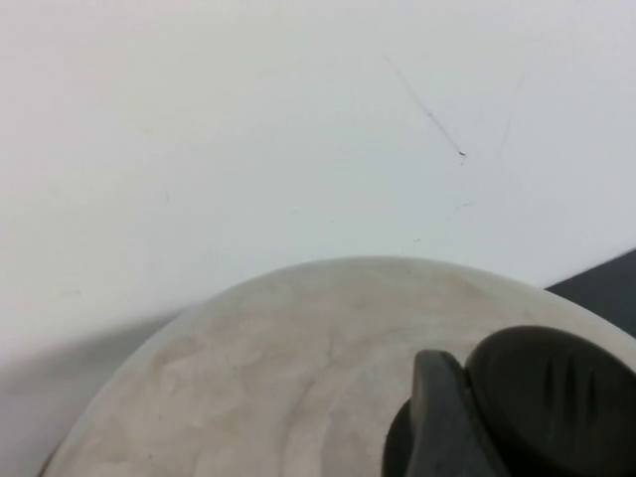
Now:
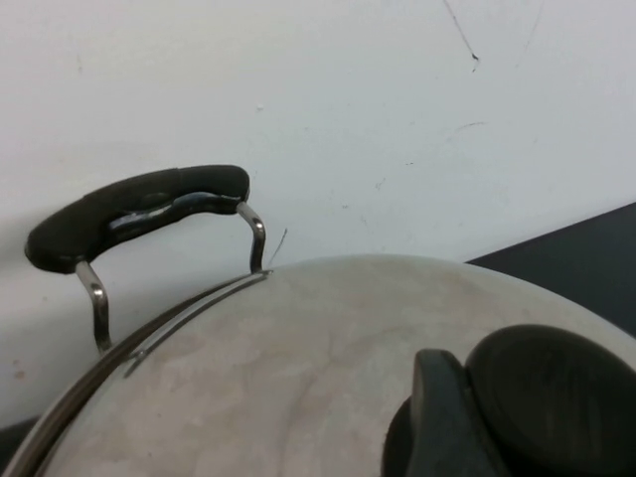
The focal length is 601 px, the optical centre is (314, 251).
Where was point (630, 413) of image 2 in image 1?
on the gripper
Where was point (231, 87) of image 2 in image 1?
[268, 209]
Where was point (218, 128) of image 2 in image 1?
[259, 240]
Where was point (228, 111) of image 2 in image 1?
[267, 227]
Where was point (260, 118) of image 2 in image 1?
[291, 229]
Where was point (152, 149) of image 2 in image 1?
[211, 261]
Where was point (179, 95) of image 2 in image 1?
[230, 220]
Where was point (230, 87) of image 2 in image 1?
[268, 209]
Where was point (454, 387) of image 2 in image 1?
on the gripper
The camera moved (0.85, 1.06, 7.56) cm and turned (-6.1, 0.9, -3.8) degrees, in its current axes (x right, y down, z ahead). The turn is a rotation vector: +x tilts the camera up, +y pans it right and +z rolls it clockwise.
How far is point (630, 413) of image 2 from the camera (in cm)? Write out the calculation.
In image 1: it moves with the camera, so can't triangulate
Depth ~ 10.2 cm
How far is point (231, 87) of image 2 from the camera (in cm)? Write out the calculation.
In image 1: (268, 209)
Lens distortion: small
With the camera's turn undone = (268, 209) rotated by (6.1, -0.9, 3.8) degrees = (263, 141)
Shift in y = 141 - 87 = 54 px
Pixels from centre = 141 - 251 = -110 px
Depth = (focal length * move down - pixels from centre * move ahead) / shift = (601 * 1.06 - (-110) * 7.56) / 54 = (637.06 - (-831.6)) / 54 = 1468.66 / 54 = 27.2 cm
